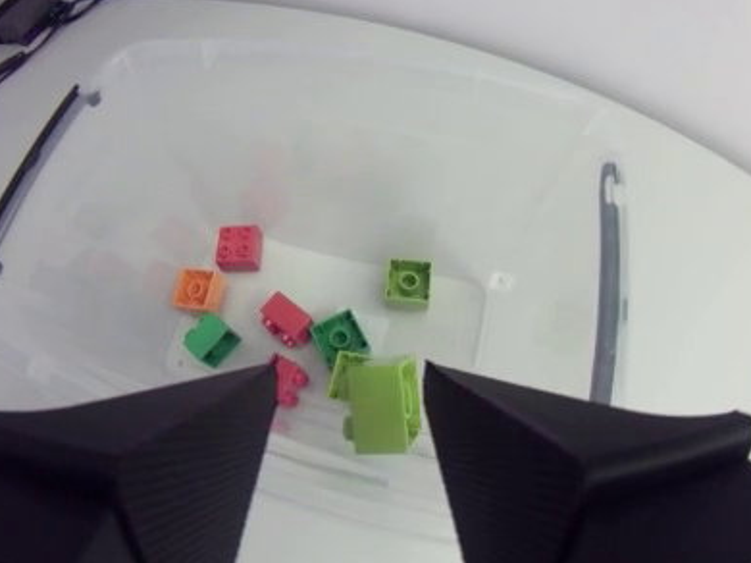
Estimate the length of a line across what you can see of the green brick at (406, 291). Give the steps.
Physical size ≈ 3.6 cm
Edges: (405, 309), (409, 261)
Size in pixels = √((409 − 405)² + (309 − 261)²) = 48 px
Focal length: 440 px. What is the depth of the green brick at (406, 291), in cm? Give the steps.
Depth = focal length × physical size / size in pixels = 440 × 3.6 / 48 = 33.0 cm
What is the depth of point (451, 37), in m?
0.46
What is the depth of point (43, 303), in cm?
20.0
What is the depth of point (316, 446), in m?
0.28
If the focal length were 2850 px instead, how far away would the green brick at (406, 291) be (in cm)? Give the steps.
Depth = focal length × physical size / size in pixels = 2850 × 3.6 / 48 = 213.8 cm
